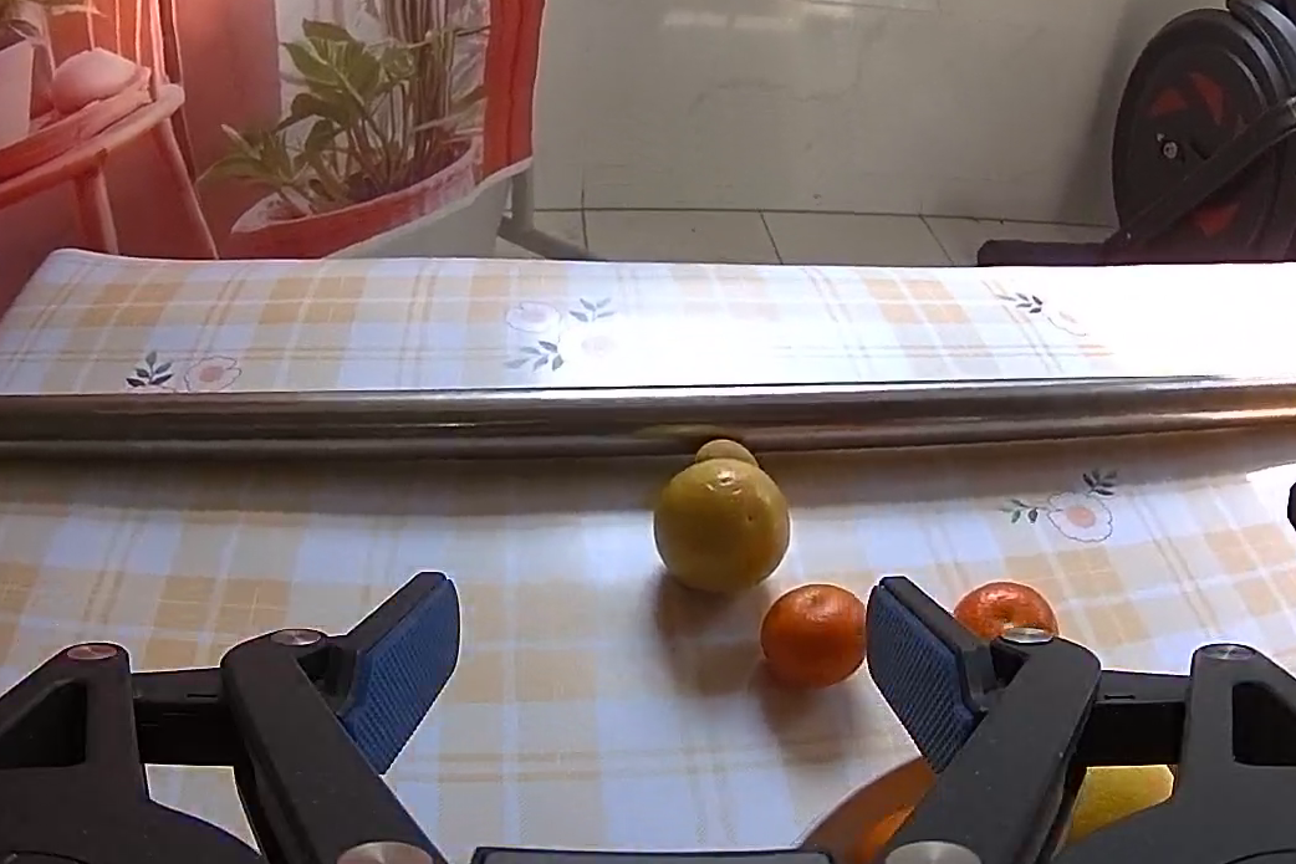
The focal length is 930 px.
width of the lemon near (720, 516) ... 4.5 cm
the lemon near (720, 516) depth (from camera) ... 29.8 cm
